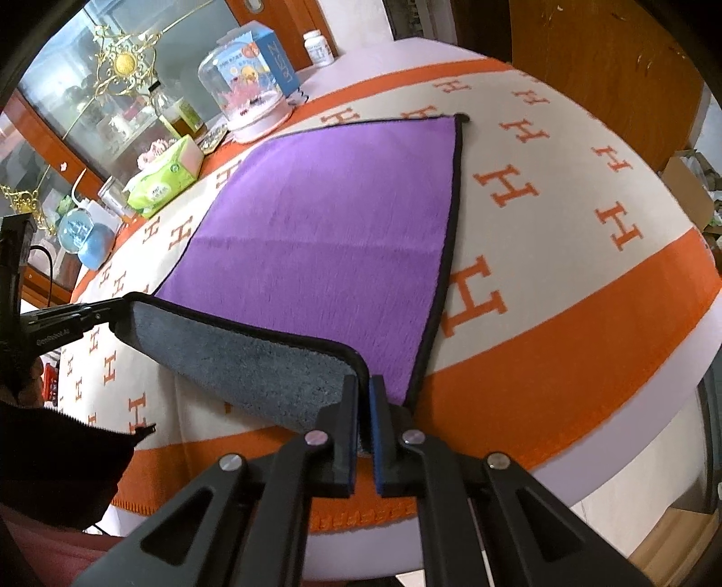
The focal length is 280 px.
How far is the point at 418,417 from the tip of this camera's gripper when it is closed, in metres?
0.051

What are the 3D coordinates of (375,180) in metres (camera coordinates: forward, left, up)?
(0.232, -0.012, 0.118)

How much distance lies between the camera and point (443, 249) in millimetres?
189

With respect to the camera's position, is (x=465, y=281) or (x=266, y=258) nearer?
(x=465, y=281)

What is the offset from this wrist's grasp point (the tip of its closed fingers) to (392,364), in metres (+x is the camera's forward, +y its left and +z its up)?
(0.039, -0.018, 0.003)

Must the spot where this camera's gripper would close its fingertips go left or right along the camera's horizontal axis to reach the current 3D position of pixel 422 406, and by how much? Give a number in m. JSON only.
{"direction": "right", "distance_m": 0.036}

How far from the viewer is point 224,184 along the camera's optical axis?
320mm

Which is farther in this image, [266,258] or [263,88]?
[263,88]

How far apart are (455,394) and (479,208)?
14.6cm

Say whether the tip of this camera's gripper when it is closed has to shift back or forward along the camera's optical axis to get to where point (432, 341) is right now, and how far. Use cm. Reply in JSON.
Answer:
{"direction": "forward", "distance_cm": 4.0}

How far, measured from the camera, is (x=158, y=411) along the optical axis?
0.692 ft

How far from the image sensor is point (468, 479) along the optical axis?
0.198 feet

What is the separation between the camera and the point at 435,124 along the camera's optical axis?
24.3cm

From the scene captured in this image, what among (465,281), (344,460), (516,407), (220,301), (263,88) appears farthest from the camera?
(263,88)

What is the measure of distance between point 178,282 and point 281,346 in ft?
0.667

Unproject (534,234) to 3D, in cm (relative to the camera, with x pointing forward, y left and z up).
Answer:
(17.8, -13.4, 5.9)

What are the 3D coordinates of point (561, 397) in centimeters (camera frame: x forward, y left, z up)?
(13.4, -12.5, -5.4)

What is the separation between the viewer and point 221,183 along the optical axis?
1.069ft

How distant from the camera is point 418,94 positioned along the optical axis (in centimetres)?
29.5

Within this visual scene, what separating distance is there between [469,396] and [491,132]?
27.2 centimetres

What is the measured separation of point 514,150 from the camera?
0.215 m

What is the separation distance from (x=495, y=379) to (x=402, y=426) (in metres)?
0.097

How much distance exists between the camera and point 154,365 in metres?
0.234

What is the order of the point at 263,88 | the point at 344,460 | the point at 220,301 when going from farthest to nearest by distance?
the point at 263,88 > the point at 220,301 > the point at 344,460

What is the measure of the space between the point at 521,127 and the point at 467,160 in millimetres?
106

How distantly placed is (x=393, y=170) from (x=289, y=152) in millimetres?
147

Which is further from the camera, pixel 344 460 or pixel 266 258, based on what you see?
pixel 266 258
